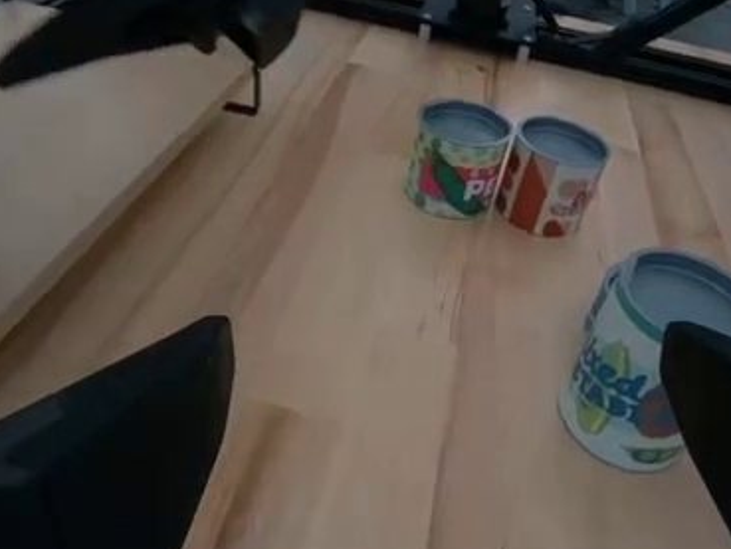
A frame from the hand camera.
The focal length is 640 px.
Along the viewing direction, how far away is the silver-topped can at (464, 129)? Around 43.5cm.
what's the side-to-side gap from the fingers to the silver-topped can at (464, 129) From here, 2.9cm right.
